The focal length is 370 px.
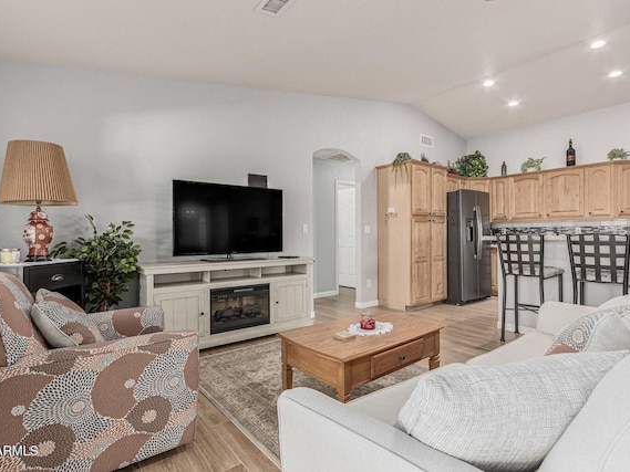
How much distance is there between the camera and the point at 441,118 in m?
6.28

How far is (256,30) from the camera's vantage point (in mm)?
3055

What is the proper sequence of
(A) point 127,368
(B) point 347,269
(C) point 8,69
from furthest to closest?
(B) point 347,269 > (C) point 8,69 > (A) point 127,368

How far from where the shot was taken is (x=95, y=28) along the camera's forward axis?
281 centimetres

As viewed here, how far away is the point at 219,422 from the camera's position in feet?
7.12

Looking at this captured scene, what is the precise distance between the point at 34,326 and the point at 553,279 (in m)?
4.12

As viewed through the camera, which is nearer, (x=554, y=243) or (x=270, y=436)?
(x=270, y=436)

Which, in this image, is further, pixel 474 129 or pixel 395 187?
pixel 474 129

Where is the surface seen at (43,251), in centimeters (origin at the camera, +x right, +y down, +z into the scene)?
(-207, 12, 279)

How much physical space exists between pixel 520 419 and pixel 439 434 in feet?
0.53

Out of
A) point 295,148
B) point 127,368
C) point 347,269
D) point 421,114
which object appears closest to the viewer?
point 127,368

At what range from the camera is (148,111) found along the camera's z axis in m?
3.72

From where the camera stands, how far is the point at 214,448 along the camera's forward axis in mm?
1915

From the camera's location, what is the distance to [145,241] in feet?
12.1

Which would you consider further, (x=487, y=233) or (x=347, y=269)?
(x=347, y=269)

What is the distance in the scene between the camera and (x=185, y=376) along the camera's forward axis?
69.9 inches

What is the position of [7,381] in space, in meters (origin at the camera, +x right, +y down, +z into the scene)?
(-1.12, 0.53, 1.34)

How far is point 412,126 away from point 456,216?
5.29 ft

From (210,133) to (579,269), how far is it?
3.85 m

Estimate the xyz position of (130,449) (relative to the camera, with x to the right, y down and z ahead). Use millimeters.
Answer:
(-825, 954, 1633)

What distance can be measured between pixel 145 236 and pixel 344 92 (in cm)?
305

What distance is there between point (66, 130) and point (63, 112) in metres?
0.17

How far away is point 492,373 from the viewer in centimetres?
78
